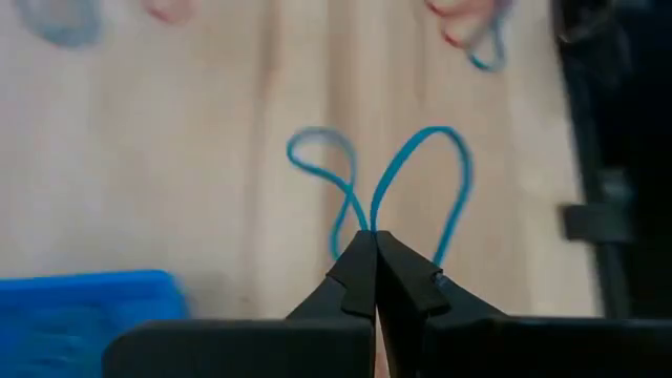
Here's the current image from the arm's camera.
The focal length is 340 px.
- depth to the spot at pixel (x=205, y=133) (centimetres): 23
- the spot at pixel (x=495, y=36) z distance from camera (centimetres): 27
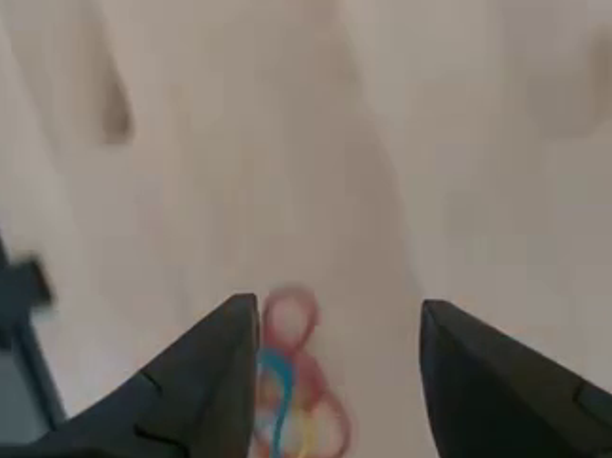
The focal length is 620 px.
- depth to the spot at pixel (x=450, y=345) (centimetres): 9
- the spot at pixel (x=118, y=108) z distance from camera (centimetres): 24
